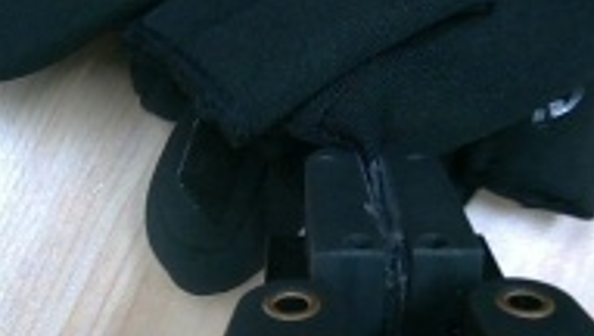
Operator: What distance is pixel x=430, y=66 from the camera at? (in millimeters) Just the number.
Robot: 123
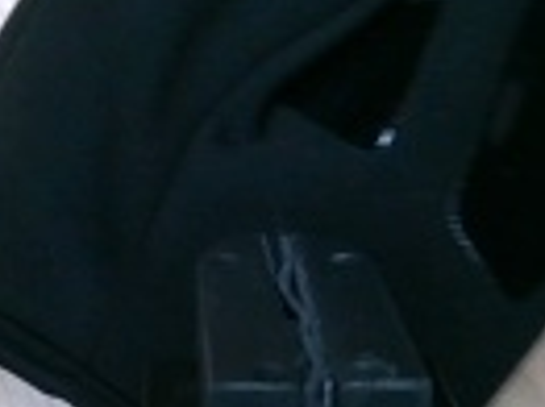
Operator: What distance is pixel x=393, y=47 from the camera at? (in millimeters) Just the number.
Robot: 140
